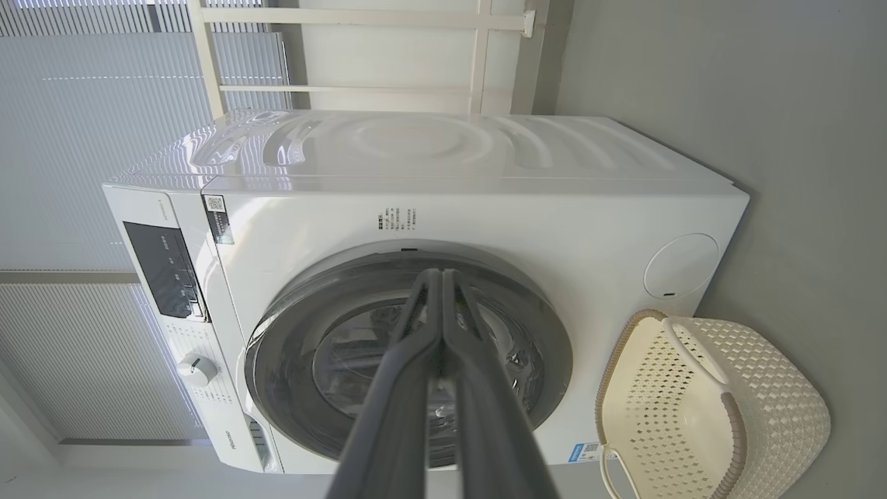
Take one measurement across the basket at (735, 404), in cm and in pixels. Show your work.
Actual size ≈ 29.7 cm
Opposite edges: (596, 404), (824, 404)
Size in pixels = 824 - 596 = 228 px
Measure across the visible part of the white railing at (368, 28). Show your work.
Actual size ≈ 91.9 cm
Opposite edges: (192, 28), (533, 28)
Size in pixels = 533 - 192 = 341 px
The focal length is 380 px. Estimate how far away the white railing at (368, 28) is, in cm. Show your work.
Distance from the camera = focal length · actual size / size in pixels = 380 · 91.9 / 341 = 102.4 cm
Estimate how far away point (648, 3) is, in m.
0.705
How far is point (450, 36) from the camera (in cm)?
115.3
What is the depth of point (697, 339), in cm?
39.8
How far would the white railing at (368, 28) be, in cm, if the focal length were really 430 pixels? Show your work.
Distance from the camera = focal length · actual size / size in pixels = 430 · 91.9 / 341 = 115.9 cm
